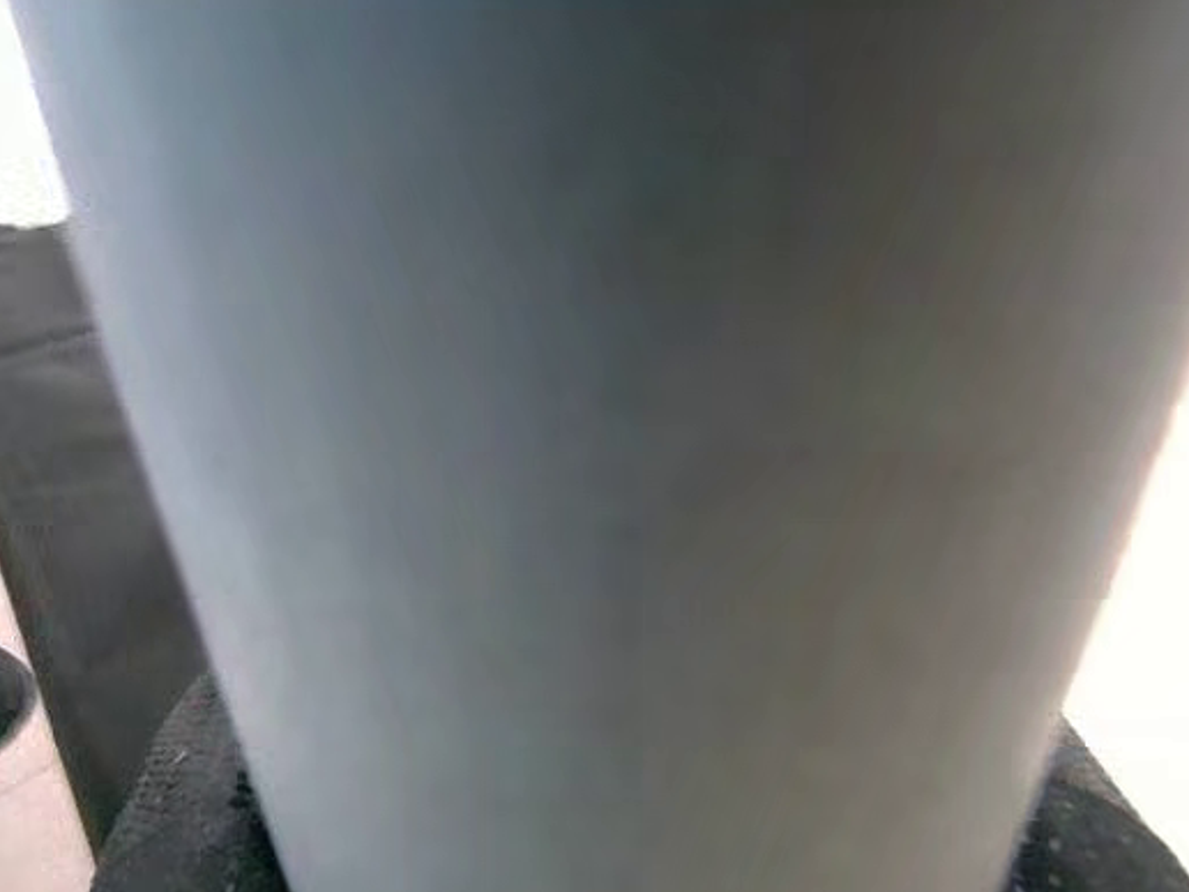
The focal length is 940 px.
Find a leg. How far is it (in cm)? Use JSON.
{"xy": [565, 390], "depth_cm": 4.9}
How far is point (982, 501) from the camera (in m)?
0.051
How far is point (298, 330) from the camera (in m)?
0.051
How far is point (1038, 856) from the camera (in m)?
0.065
